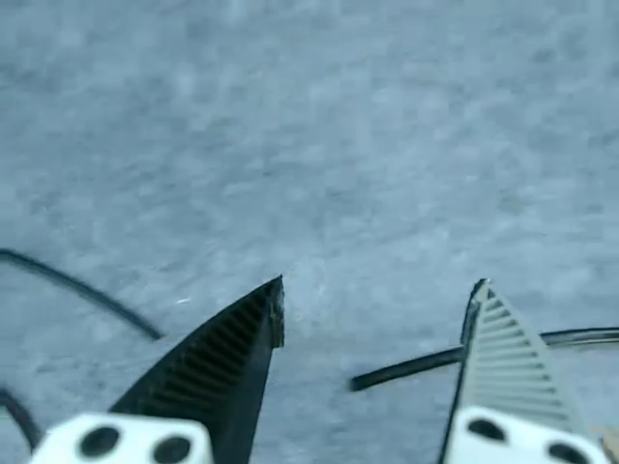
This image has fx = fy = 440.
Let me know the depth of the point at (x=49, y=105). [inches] It's about 5.0 in away.
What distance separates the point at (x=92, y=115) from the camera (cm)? I'd say 12.9 cm.
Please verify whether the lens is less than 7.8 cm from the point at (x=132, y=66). No.
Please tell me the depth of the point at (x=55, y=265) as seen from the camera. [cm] I'd estimate 15.2 cm.
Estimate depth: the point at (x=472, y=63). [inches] About 4.9 in.
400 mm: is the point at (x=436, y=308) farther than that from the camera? No.
